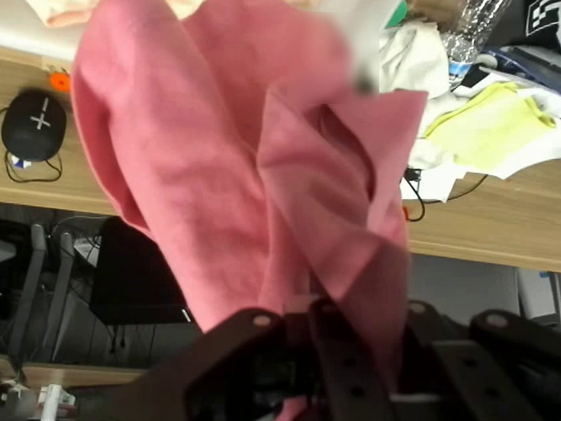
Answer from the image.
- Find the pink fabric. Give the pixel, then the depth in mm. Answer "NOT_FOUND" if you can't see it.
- (x=202, y=178), 164 mm
